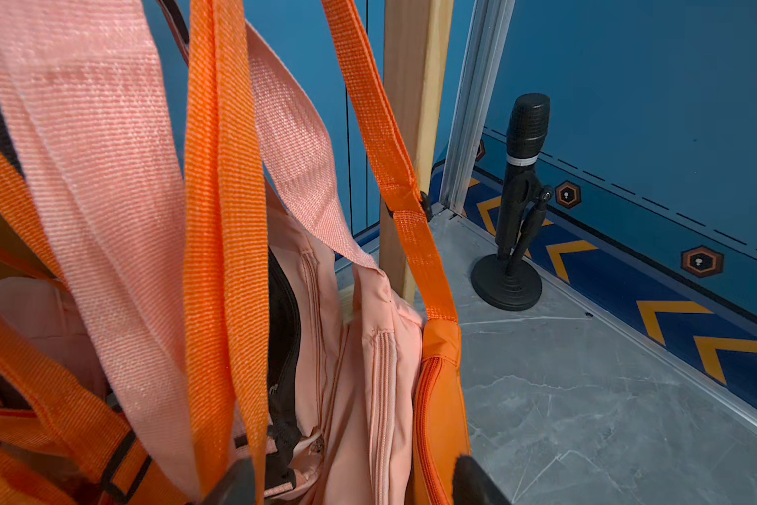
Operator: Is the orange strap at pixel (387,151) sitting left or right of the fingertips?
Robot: right
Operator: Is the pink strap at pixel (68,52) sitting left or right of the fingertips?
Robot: left
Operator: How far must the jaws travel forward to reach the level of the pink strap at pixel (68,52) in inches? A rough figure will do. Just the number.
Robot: 2
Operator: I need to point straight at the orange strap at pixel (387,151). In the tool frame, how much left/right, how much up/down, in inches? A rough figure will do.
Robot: 1 right and 3 up
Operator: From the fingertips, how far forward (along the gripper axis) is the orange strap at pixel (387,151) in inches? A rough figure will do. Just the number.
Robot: 5
